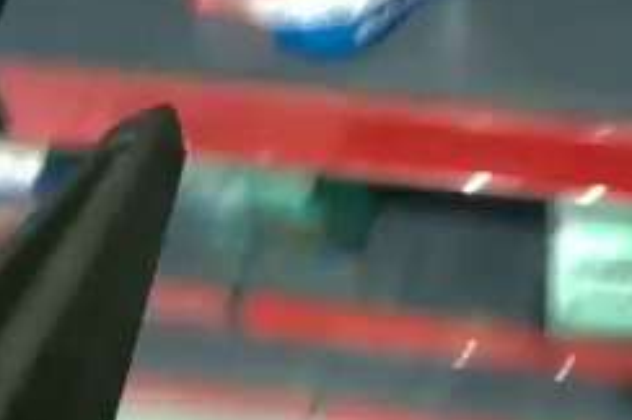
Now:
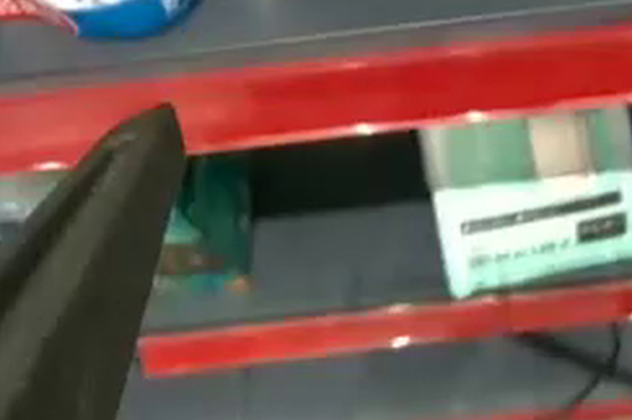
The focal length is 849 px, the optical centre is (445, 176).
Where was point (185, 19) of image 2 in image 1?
[374, 45]
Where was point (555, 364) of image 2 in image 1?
[630, 406]
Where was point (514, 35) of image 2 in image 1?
out of view
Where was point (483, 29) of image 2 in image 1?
out of view
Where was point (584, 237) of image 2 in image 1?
out of view
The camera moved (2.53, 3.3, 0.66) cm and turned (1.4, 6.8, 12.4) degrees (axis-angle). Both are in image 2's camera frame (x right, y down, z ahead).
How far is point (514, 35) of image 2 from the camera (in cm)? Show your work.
In image 1: out of view, so can't triangulate
Depth by eye ≈ 36.0 cm
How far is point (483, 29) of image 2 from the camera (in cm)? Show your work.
In image 1: out of view, so can't triangulate
Depth by eye ≈ 36.1 cm
